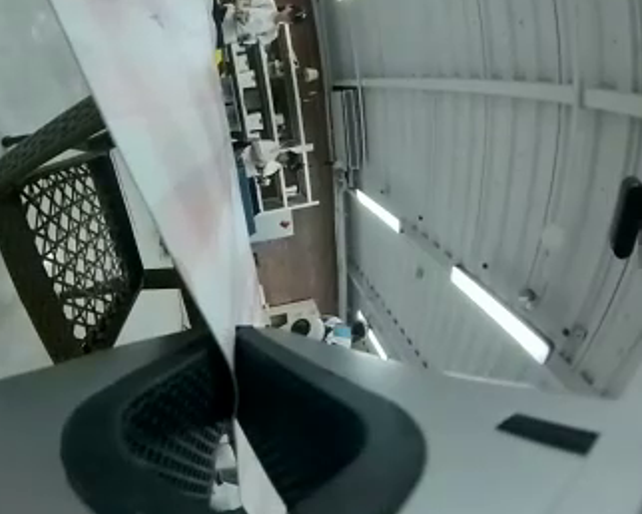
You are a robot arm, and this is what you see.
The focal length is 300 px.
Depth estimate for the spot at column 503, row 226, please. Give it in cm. 257.2 centimetres
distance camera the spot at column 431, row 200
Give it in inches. 130.4 inches
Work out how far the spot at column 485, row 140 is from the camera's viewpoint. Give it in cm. 246.6 centimetres
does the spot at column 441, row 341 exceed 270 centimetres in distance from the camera Yes
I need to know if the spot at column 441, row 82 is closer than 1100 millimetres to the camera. No
